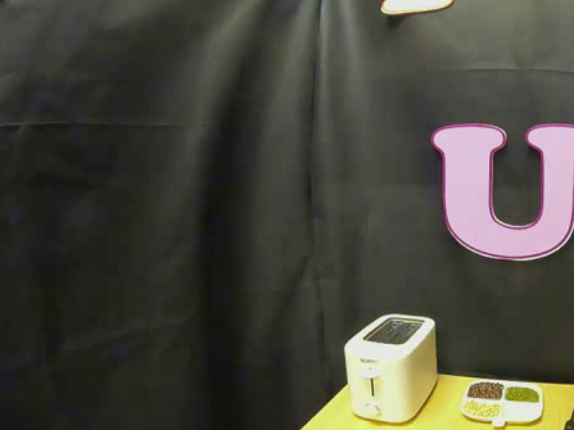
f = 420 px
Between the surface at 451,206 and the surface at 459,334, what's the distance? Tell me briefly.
Just about 30.2 cm.
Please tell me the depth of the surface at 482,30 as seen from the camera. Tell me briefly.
70.1 cm or so.
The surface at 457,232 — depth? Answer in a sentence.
I'd say 74.0 cm.
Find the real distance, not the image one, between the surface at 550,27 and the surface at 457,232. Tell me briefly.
51.9 cm or so.
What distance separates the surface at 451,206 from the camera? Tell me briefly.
Depth: 74.7 cm.
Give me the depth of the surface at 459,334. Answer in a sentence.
It's about 74.6 cm away.
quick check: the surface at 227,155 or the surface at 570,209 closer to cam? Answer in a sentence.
Pretty sure it's the surface at 570,209.
